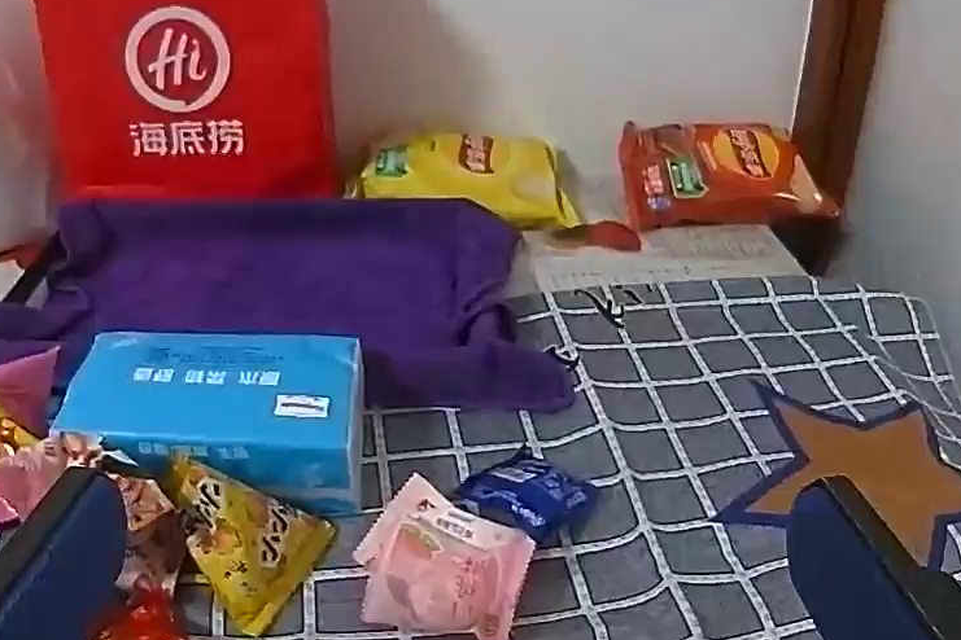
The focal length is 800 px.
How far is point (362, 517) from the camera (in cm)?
38.8
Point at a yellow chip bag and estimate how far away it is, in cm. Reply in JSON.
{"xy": [507, 172], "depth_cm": 67.1}
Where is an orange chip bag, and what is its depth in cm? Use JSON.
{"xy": [681, 172], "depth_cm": 68.0}
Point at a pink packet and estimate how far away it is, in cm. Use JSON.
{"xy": [442, 570], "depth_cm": 32.8}
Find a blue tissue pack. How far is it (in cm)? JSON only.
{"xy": [262, 407], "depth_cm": 37.5}
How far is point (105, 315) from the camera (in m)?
0.53
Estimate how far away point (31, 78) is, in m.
0.65
